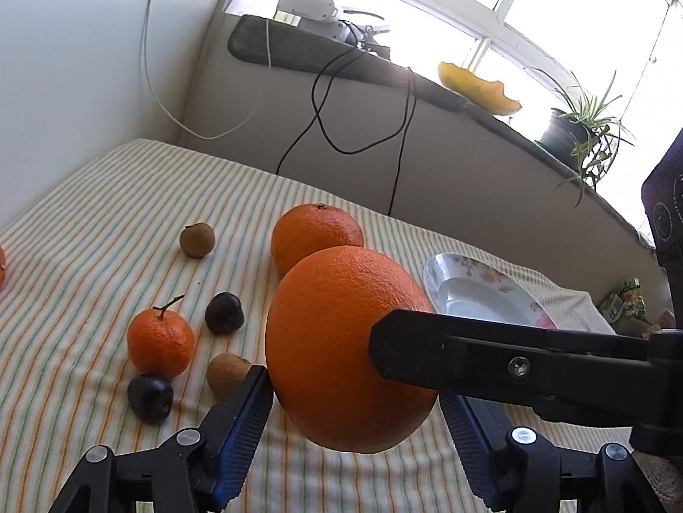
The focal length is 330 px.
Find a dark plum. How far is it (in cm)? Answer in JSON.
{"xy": [224, 311], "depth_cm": 18.3}
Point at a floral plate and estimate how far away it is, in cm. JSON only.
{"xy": [477, 292], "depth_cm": 33.9}
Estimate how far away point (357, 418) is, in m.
0.088
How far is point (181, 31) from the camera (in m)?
0.323
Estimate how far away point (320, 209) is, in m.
0.252
